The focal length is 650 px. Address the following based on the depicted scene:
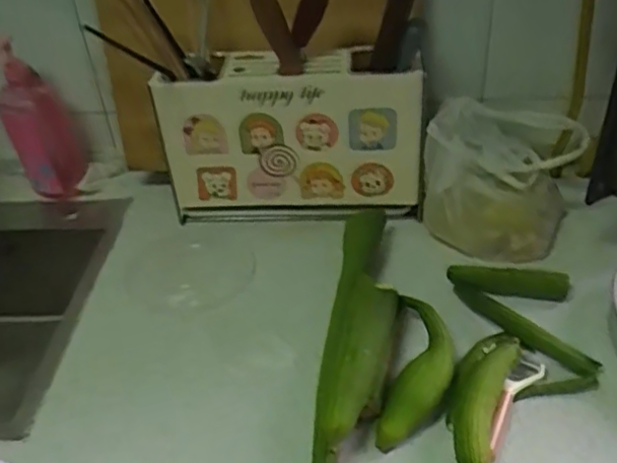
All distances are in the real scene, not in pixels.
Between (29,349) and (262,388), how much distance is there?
552 mm

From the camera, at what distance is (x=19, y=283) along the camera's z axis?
106.6cm

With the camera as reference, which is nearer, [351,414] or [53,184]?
[351,414]

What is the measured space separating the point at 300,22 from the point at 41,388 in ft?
1.796

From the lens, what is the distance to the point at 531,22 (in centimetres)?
94.1

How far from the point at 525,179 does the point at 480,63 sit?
0.207 metres

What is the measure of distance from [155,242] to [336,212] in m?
0.271

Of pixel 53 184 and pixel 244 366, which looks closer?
pixel 244 366

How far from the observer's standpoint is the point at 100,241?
3.313ft

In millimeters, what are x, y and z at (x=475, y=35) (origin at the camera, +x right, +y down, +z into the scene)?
(240, -283, 940)

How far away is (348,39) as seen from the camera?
92.7 centimetres

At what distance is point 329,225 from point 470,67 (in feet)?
1.054

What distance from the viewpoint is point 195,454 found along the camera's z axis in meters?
0.684

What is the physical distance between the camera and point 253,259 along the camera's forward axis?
0.939 m

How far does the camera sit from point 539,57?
3.222 ft

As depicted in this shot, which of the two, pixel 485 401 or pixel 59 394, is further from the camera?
pixel 59 394

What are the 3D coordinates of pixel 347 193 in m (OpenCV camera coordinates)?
(0.055, -0.054, 0.925)

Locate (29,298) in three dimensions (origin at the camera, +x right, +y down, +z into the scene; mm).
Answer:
(-460, 110, 1078)

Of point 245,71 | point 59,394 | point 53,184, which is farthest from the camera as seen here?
point 53,184

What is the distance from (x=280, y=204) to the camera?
3.113ft

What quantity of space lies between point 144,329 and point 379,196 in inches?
14.49

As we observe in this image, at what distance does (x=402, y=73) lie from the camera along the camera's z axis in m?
0.814

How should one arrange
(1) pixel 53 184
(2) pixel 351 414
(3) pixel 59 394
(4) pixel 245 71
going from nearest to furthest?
(2) pixel 351 414, (3) pixel 59 394, (4) pixel 245 71, (1) pixel 53 184
